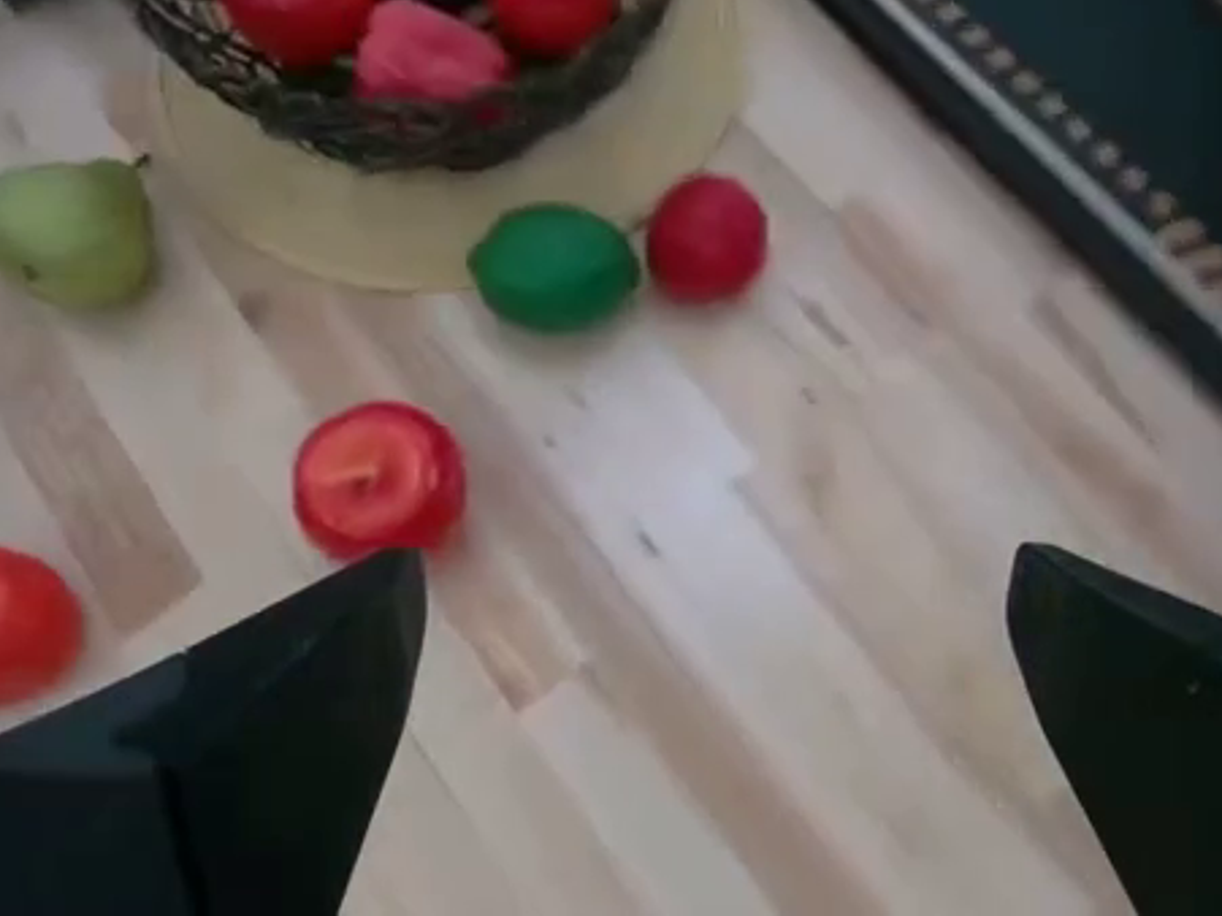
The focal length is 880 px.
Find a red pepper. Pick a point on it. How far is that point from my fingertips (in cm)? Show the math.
Where the fingertips would meet: at (720, 581), depth ≈ 10.9 cm
Red pepper: at (432, 58), depth ≈ 45.4 cm
Ahead = object depth - fingertip depth = 45.4 - 10.9 = 34.5 cm
Right of the fingertips ≈ -11.6 cm
Down from the fingertips ≈ -21.2 cm
Straight-line distance = √(ahead² + right² + down²) = √(34.5² + (-11.6)² + (-21.2)²) = 42.1 cm
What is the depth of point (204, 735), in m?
0.06
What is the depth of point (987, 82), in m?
0.54
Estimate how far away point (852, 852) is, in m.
0.40
